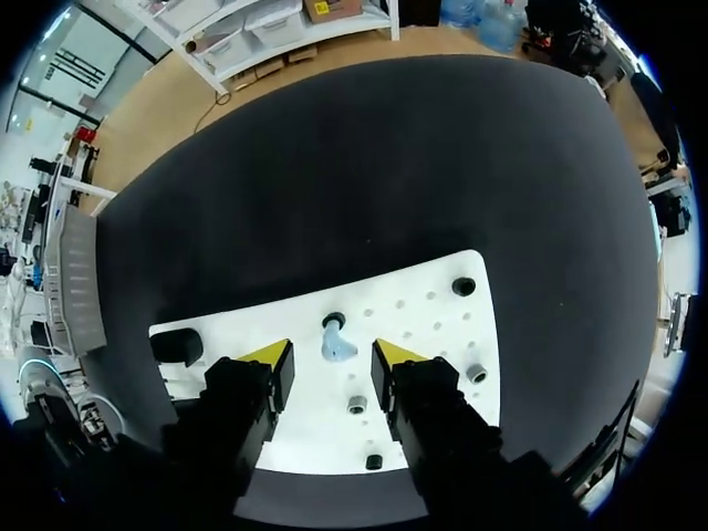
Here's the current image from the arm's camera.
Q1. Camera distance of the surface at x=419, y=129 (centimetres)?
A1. 14.6 centimetres from the camera.

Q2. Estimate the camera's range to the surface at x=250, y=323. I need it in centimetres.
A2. Maybe 15.2 centimetres.

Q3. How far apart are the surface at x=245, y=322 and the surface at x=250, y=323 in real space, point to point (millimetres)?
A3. Estimated: 5 millimetres.

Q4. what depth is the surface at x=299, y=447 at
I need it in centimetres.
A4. Estimated at 14.0 centimetres.

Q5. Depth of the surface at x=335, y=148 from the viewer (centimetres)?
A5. Estimated at 15.7 centimetres.

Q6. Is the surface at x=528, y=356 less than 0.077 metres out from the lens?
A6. No

